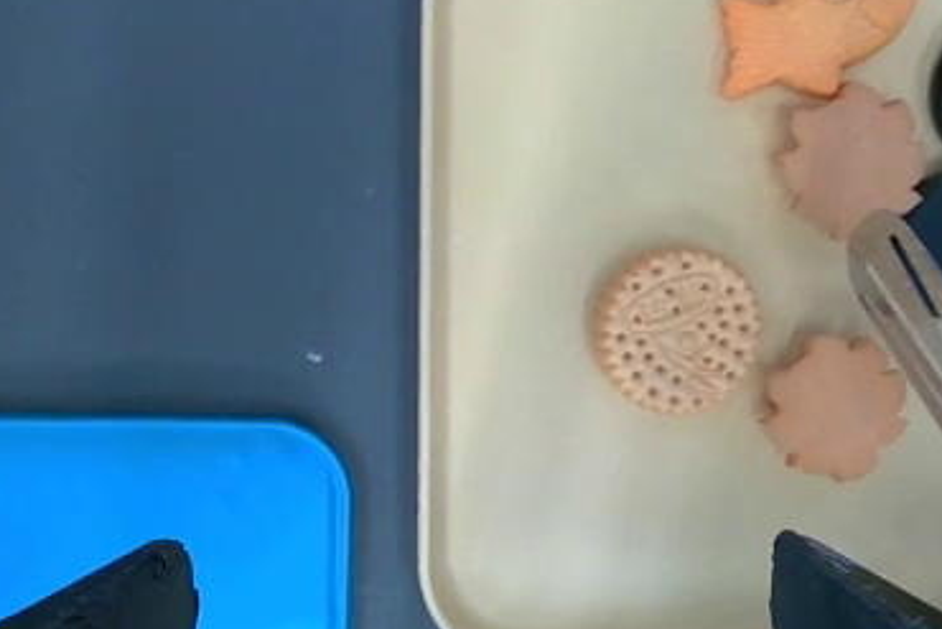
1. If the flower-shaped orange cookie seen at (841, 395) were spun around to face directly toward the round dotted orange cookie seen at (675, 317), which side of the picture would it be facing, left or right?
left
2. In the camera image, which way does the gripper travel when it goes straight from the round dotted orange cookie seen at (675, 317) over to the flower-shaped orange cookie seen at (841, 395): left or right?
right
